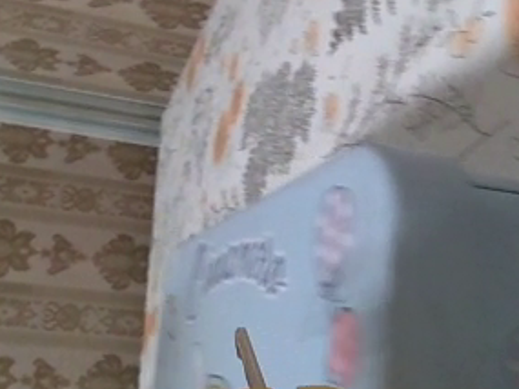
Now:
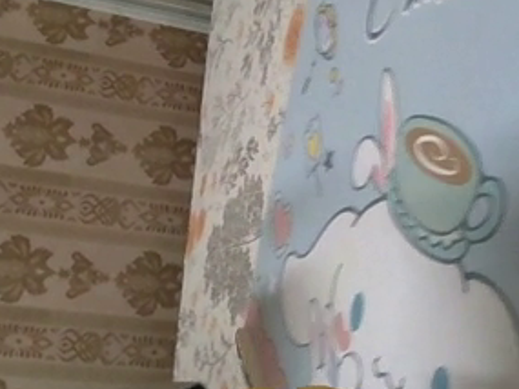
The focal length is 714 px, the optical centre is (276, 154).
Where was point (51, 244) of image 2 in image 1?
[14, 352]
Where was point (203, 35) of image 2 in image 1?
[154, 148]
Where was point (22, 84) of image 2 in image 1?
out of view
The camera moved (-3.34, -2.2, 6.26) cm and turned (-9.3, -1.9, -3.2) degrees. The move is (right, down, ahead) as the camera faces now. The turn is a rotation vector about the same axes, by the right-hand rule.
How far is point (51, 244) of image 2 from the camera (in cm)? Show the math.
Same point in image 1: (14, 352)
Lens distortion: small
Corrected for the turn = (14, 352) rotated by (9.3, 1.9, 3.2) degrees = (41, 217)
Parallax in y = 217 - 244 = -27 px
Pixels from centre = 217 - 154 = 63 px
Depth = (focal length × move down - pixels from centre × move ahead) / parallax = (714 × (-2.2) - 63 × 6.26) / (-27) = (-1570.8 - 394.38) / (-27) = -1965.18 / (-27) = 72.8 cm
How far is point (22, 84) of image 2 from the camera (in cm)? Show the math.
Same point in image 1: out of view, so can't triangulate
Depth by eye ≈ 76.3 cm
